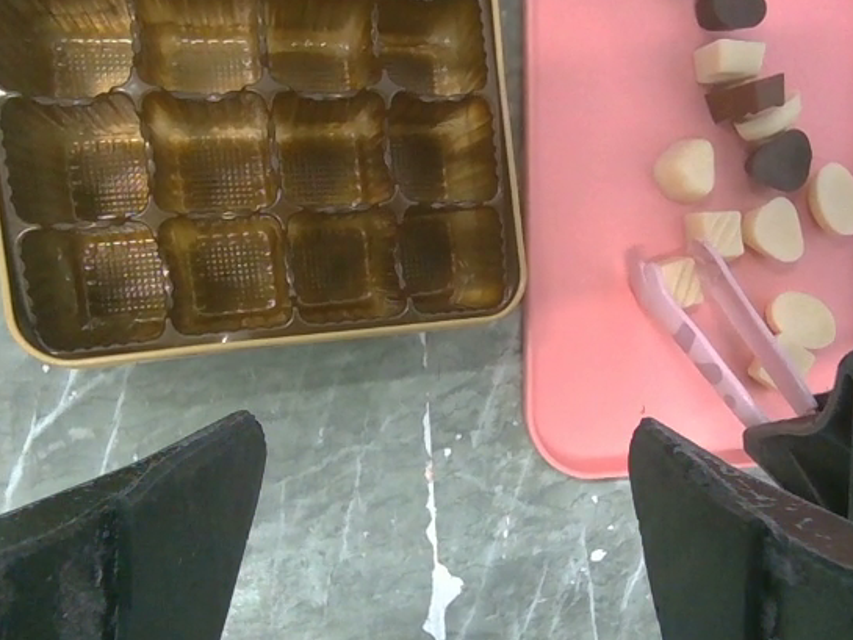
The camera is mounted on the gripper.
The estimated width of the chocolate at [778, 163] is 3 centimetres.
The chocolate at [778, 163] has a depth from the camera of 35 centimetres.
